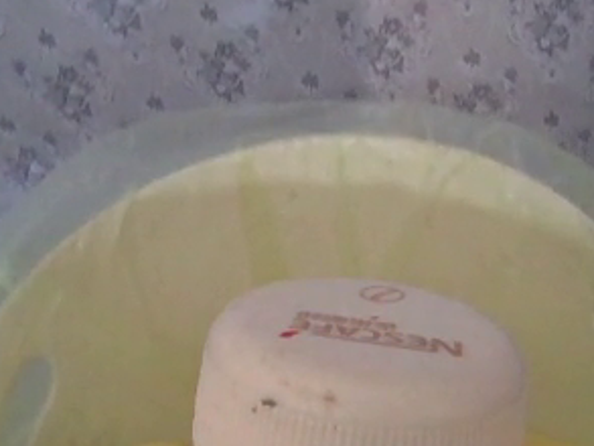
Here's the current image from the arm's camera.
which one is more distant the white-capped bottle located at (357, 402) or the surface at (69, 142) the surface at (69, 142)
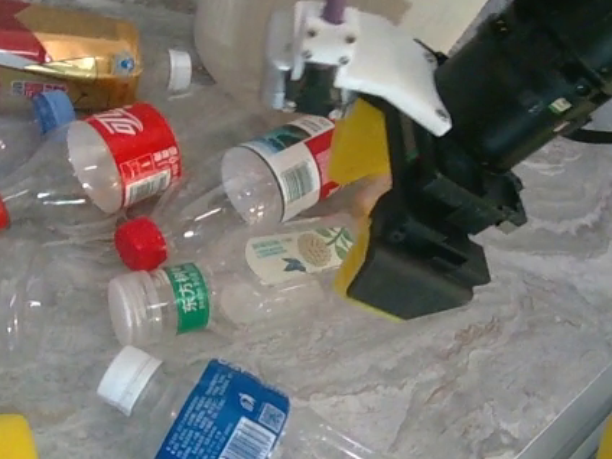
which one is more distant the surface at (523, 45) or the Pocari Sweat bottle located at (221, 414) the Pocari Sweat bottle located at (221, 414)
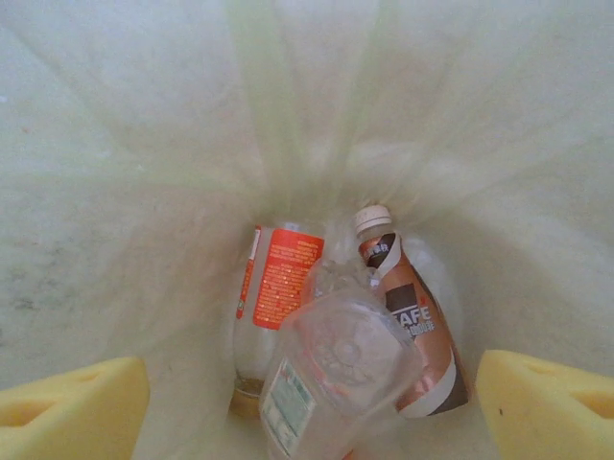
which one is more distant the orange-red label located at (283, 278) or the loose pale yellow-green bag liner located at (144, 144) the orange-red label
